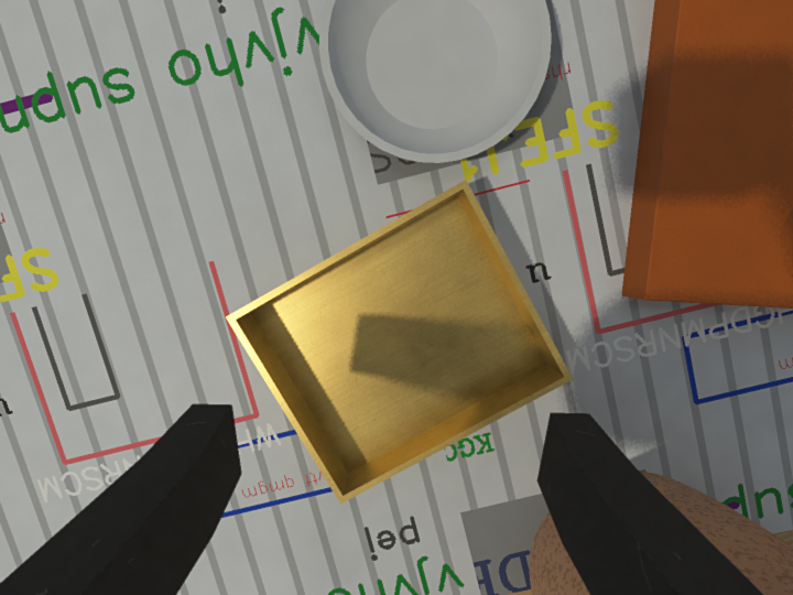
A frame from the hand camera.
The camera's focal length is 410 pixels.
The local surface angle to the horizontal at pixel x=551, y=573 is 84°.
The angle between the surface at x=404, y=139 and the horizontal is 47°.
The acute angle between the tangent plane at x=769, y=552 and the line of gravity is 2°.
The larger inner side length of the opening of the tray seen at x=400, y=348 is 0.092 m.
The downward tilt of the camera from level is 84°.
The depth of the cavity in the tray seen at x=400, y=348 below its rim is 0.016 m.
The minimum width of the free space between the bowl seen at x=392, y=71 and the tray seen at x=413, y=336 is 0.007 m.
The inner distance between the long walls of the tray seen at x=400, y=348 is 0.076 m.
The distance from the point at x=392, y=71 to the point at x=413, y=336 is 0.099 m.
